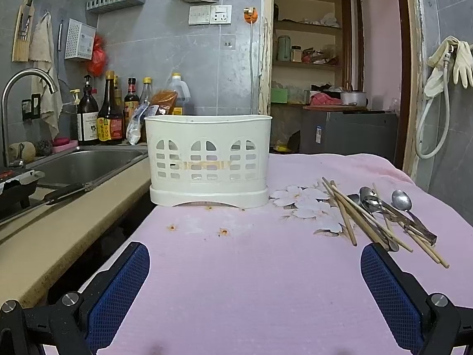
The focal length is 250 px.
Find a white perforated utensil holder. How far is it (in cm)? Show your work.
Pixel: (201, 159)
Opposite edges: (149, 161), (267, 161)
Apparent size = 267 - 149 = 118 px
Physical size ≈ 17.0 cm
Depth = focal length × physical size / apparent size = 250 × 17.0 / 118 = 36.0 cm
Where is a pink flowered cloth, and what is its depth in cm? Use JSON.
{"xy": [254, 319], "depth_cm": 15.8}
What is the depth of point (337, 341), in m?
0.13
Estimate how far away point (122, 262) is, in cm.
8.7
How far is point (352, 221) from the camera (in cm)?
32.1
